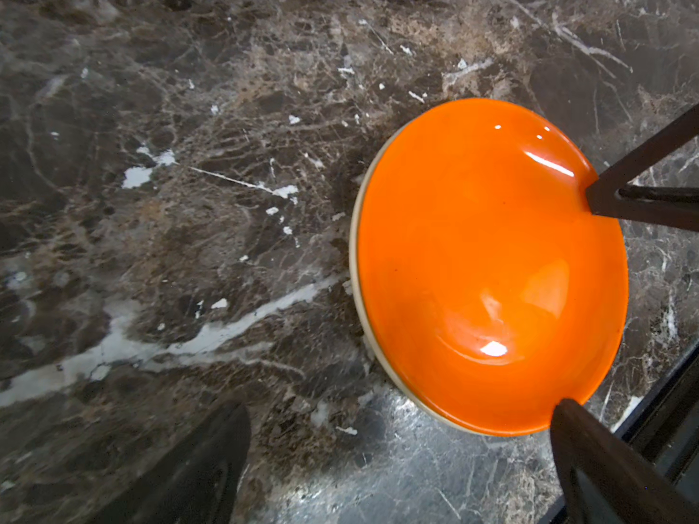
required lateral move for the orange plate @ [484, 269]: right
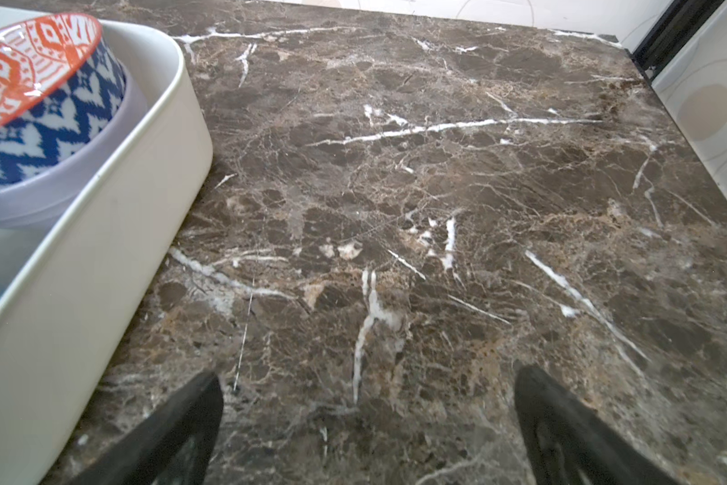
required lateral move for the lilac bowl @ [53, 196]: left
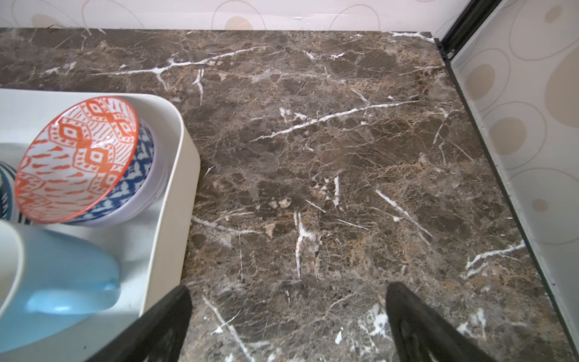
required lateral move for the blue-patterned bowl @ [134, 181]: left
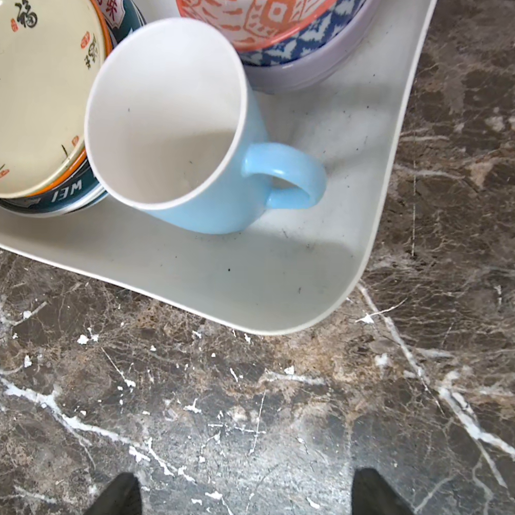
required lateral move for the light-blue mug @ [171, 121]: left
